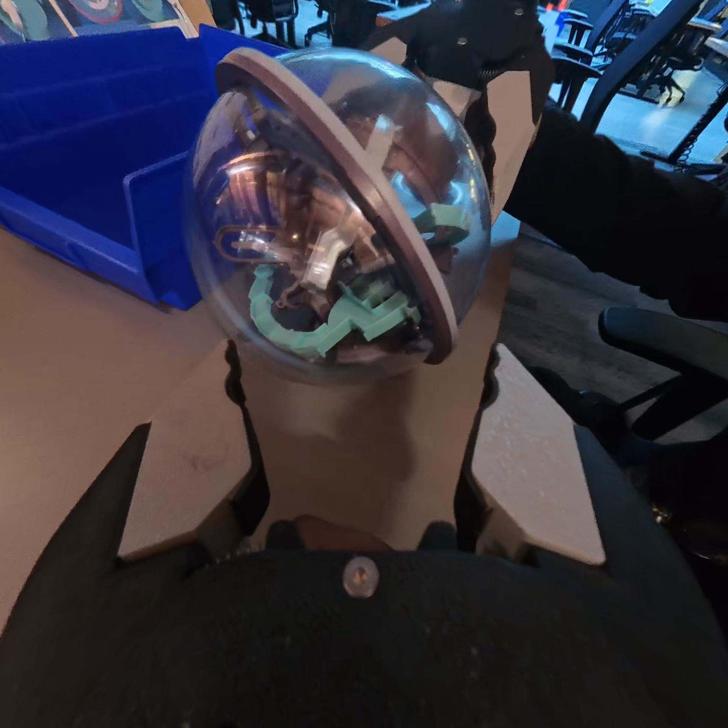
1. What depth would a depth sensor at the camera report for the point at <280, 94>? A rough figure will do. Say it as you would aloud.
Nine centimetres
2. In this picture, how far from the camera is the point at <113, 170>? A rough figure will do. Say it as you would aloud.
Thirty-one centimetres
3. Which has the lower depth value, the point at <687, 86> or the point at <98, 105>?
The point at <98, 105>
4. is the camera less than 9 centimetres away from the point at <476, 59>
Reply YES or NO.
NO
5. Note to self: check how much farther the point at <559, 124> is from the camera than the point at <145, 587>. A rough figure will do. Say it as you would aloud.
Twenty-one centimetres
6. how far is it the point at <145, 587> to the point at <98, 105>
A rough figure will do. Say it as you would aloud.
Forty-two centimetres
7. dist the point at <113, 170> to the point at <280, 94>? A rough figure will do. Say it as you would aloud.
Thirty-four centimetres
